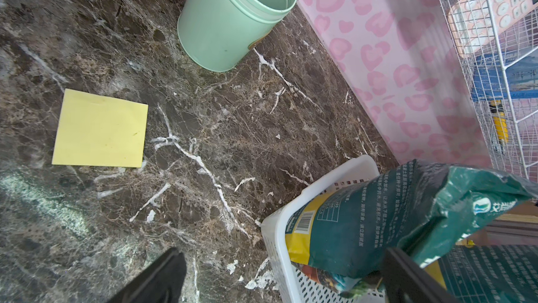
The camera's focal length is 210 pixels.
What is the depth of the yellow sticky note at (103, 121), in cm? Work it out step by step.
Physical span: about 7.5 cm
Opposite edges: (96, 165), (107, 97)
Apparent span = sqrt((107 - 96)^2 + (165 - 97)^2) = 69 px
Distance = focal length * physical span / apparent span = 210 * 7.5 / 69 = 22.8 cm
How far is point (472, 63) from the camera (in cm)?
34.2
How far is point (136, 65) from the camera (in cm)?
28.0
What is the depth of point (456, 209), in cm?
15.7
